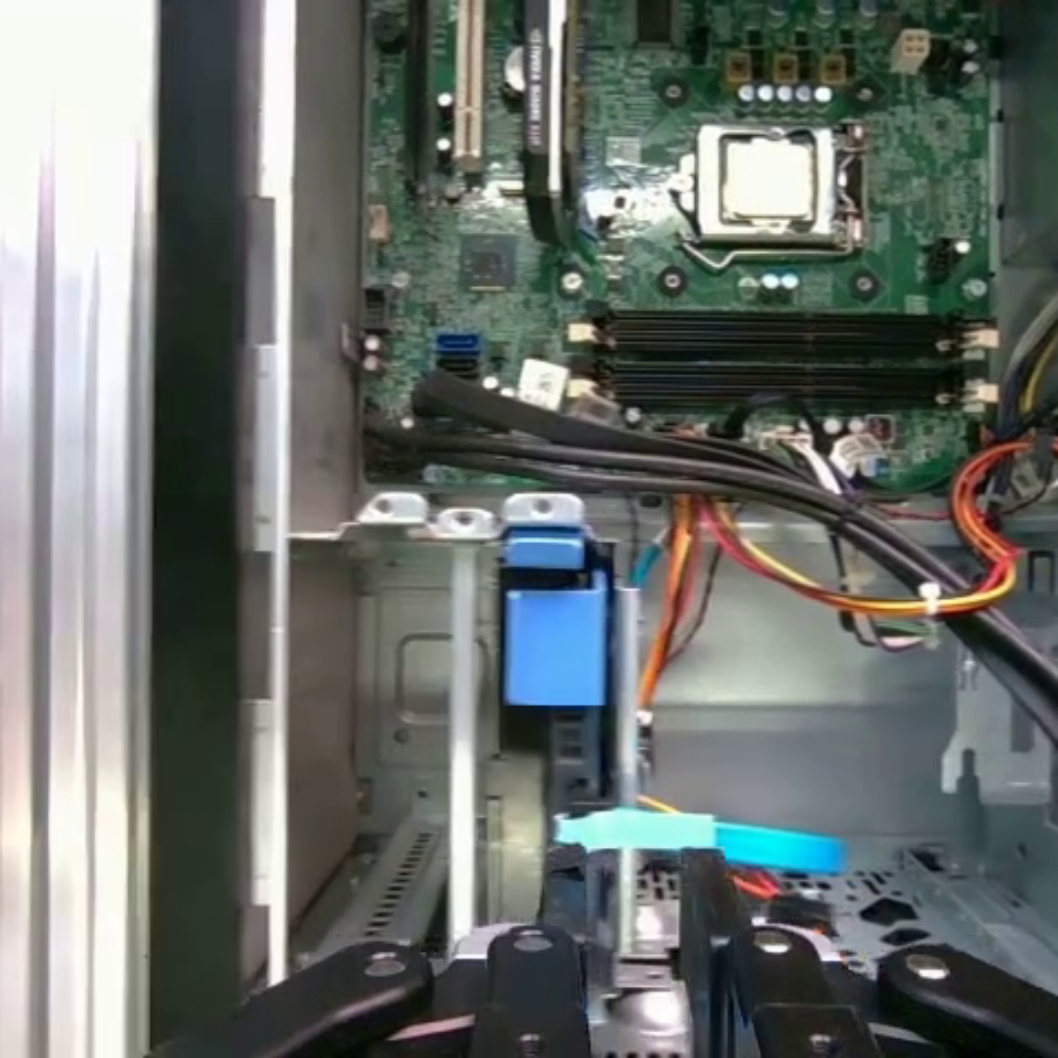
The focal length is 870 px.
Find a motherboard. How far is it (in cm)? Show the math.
Location: (655, 214)
Opposite edges: (367, 240), (991, 245)
Apparent size = √((991 - 367)² + (245 - 240)²) = 624 px
Actual size ≈ 24.3 cm
Distance = focal length · actual size / apparent size = 870 · 24.3 / 624 = 33.9 cm
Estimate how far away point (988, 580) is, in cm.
25.9
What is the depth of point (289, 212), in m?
0.19
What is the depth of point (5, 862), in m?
0.35
